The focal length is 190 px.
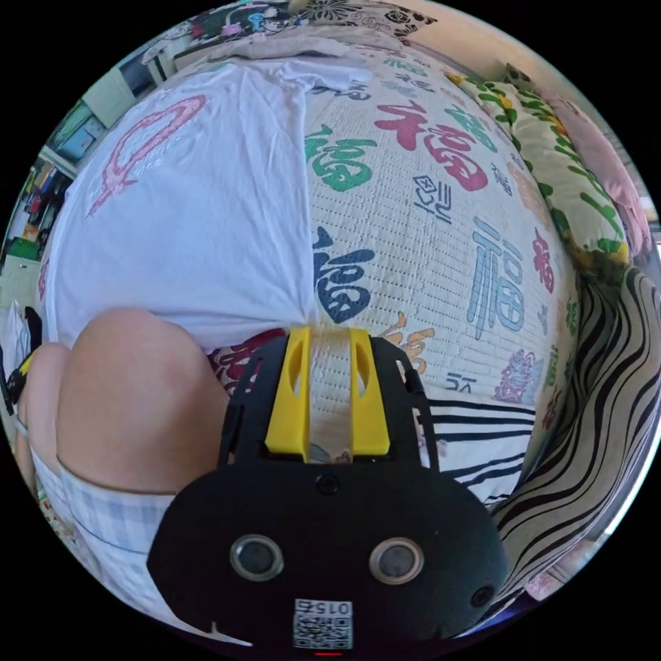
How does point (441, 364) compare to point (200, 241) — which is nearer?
point (200, 241)

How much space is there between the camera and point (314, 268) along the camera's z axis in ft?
0.53

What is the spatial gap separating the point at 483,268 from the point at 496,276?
0.084ft

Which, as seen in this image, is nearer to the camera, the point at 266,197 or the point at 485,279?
the point at 266,197

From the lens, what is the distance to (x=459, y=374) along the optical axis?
0.18 m

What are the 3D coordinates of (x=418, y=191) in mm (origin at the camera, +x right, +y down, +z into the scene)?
(96, -158, 165)

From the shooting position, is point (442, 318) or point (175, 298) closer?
point (175, 298)

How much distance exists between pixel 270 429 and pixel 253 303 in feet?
0.40

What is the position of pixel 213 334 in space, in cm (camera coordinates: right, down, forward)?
(-10.7, 0.0, 15.6)

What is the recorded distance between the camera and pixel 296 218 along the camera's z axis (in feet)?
0.51

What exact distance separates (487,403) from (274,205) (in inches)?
11.58

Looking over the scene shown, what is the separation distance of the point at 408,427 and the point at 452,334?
0.15 m

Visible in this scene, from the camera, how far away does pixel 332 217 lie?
0.16 meters

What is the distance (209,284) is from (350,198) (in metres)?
0.15

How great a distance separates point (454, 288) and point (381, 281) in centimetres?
8.3

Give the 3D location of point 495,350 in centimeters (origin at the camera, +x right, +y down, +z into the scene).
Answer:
(20.3, 1.8, 18.9)

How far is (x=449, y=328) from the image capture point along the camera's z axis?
177mm

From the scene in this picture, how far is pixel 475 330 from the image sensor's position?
0.597 feet

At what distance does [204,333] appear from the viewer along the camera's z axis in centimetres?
15.4

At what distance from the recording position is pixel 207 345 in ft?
0.52

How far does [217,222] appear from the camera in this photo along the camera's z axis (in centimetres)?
14.8
